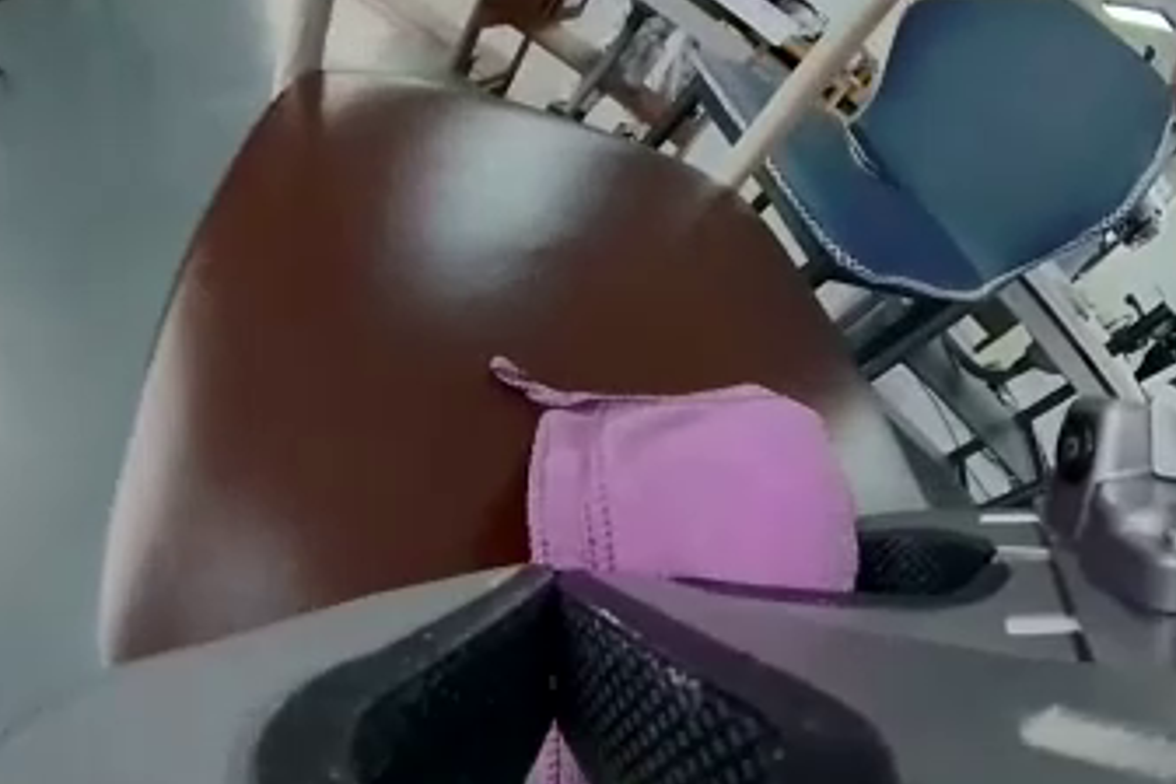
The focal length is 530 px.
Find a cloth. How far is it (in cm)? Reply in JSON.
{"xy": [726, 484], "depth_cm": 13.4}
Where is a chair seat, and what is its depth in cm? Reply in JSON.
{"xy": [330, 446], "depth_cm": 16.1}
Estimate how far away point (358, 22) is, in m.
1.149
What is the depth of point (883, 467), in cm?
28.3
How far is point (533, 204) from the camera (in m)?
0.276
